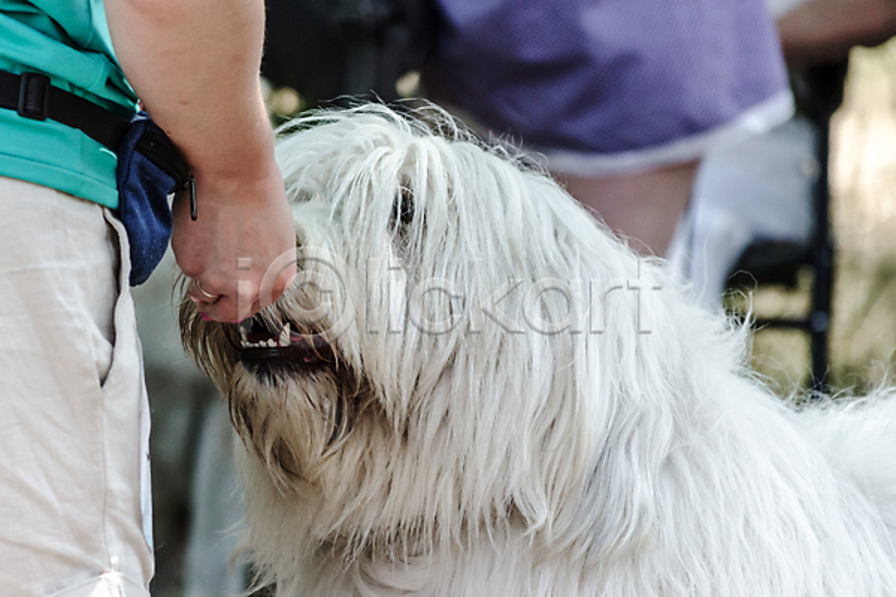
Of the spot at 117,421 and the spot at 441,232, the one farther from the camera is the spot at 441,232.
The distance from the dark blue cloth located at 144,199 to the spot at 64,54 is 12.7 centimetres.
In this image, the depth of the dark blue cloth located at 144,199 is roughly 103.9 centimetres.
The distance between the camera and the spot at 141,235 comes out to 104.6 centimetres.
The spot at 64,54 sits 97.5 centimetres from the camera.
